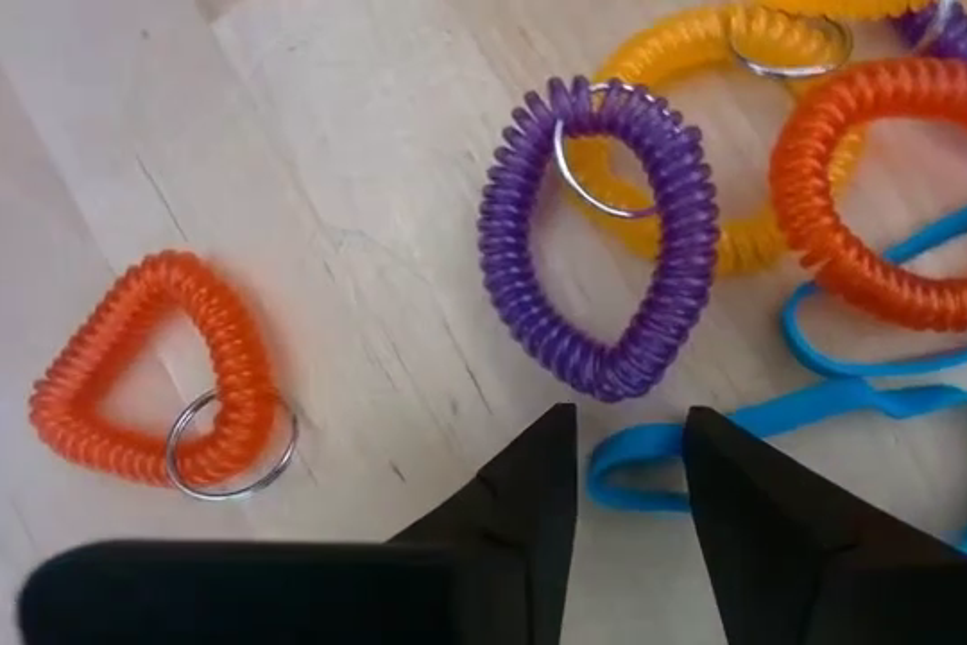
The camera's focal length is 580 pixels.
[INFO] fingertips to the purple coil @ x=604, y=233 along approach axis: 0.7 cm
[INFO] left or right the yellow coil @ x=713, y=72: right
[INFO] lateral correction for the purple coil @ x=604, y=233: left by 0.4 cm
